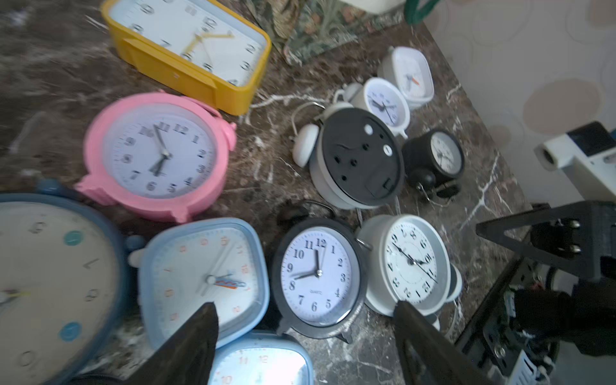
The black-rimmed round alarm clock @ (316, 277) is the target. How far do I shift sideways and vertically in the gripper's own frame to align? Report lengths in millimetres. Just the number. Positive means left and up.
[-11, -85]
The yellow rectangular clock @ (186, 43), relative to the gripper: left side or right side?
left
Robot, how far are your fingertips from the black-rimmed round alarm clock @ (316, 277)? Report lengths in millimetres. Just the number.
131
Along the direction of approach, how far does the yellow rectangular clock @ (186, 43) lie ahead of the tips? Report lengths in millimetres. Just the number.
211
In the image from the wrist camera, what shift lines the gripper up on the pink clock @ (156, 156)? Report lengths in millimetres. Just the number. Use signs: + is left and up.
[133, 28]
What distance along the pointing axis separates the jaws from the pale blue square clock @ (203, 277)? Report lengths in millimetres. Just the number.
66
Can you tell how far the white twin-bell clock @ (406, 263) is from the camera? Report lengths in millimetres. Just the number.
255
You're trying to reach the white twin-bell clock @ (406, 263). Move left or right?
right
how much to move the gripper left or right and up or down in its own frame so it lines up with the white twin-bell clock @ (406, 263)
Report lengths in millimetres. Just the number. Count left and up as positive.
[-120, -98]
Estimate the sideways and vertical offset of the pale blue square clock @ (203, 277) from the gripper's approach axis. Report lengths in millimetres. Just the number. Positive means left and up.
[84, -50]
